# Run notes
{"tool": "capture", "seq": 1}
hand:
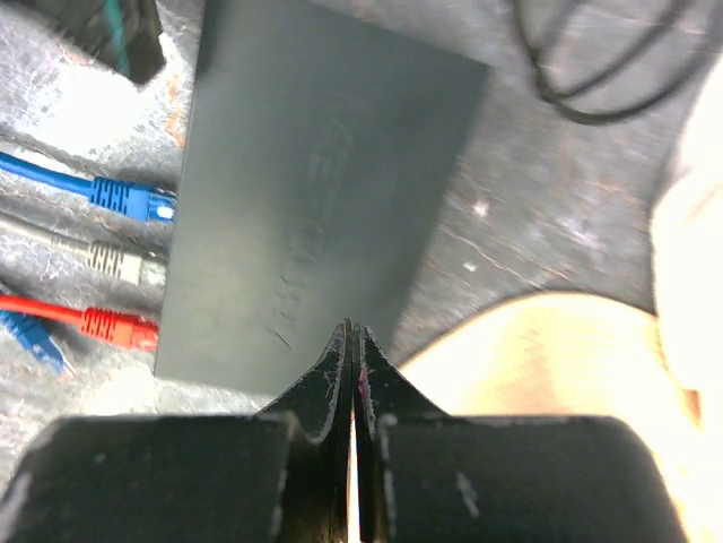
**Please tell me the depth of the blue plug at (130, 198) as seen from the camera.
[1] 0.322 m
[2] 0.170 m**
2

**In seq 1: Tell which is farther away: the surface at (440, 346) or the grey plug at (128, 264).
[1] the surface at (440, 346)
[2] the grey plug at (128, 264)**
1

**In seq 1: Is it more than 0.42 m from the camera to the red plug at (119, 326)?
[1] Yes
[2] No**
2

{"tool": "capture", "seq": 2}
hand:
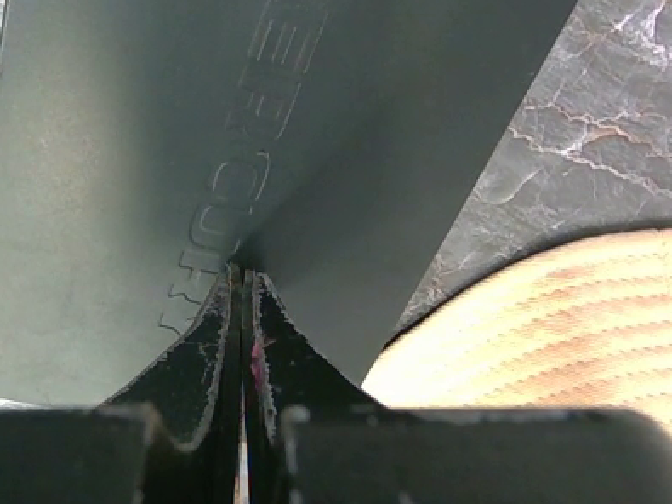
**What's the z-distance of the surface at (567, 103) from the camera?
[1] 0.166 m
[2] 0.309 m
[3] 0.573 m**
1

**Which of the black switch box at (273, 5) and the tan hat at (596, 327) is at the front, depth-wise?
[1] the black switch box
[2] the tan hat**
1

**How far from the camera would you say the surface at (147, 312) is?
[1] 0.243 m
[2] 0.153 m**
2

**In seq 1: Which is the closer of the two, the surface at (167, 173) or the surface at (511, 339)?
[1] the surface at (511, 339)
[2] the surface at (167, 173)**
2

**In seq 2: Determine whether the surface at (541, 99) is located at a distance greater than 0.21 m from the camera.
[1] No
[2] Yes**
1

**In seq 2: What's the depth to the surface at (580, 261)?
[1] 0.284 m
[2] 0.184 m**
2

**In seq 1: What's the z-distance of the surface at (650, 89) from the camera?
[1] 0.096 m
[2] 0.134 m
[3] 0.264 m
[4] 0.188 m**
4

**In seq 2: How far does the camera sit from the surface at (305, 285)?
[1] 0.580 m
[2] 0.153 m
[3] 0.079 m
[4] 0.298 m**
2

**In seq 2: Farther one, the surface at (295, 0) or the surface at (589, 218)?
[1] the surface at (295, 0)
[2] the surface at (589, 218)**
2

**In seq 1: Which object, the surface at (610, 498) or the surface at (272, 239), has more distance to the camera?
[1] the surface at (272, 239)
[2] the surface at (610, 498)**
1

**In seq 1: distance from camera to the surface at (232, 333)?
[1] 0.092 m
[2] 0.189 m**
2

